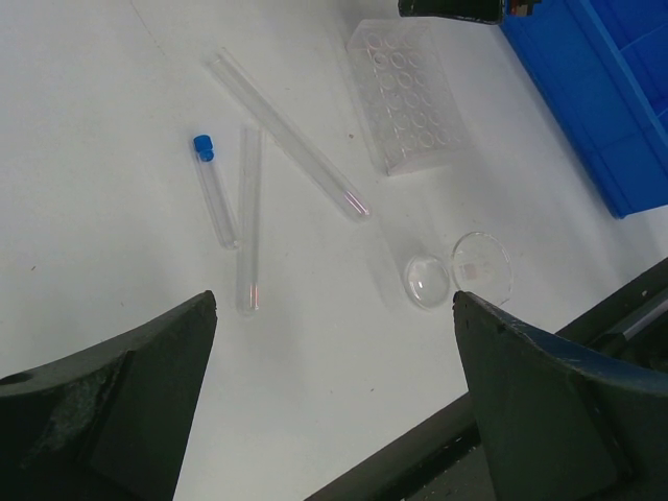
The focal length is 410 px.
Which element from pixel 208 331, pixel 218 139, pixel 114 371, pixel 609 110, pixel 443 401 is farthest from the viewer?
pixel 609 110

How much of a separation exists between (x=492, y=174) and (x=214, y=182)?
0.275 meters

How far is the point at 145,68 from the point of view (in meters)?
0.303

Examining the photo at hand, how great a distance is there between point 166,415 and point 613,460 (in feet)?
0.330

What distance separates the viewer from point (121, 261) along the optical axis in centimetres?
27.2

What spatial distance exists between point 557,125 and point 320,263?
13.53 inches

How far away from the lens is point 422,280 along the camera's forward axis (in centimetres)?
35.9

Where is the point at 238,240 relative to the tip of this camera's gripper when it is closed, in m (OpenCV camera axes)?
(-0.072, -0.028, 0.155)

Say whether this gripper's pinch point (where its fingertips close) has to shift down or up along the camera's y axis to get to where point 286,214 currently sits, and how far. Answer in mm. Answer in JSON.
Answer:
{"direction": "up", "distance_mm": 49}

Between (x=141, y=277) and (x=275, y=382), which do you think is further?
(x=275, y=382)

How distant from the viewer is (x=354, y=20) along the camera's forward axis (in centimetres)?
38.9

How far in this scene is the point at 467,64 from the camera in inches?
17.11

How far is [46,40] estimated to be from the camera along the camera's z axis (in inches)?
11.07

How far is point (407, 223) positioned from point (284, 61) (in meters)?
0.177

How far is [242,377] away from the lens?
0.286 m

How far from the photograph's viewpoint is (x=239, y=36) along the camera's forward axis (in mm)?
339

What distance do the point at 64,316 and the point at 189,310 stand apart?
181 mm

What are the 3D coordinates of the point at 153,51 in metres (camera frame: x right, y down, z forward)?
(-0.140, -0.154, 0.308)

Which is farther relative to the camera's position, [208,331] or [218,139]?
[218,139]

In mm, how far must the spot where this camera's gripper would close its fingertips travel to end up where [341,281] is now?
180

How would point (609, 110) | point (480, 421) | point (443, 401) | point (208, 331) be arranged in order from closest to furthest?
point (480, 421) < point (208, 331) < point (443, 401) < point (609, 110)

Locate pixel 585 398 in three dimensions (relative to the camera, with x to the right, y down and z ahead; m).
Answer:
(0.041, 0.024, 0.068)

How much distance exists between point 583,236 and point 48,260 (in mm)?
498

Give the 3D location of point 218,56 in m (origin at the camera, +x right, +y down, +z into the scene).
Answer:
(-0.096, -0.160, 0.328)

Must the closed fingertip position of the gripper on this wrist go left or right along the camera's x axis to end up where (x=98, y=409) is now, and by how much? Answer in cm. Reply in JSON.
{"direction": "left", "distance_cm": 4.5}

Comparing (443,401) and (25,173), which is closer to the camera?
(25,173)

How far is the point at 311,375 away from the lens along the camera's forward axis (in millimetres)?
305
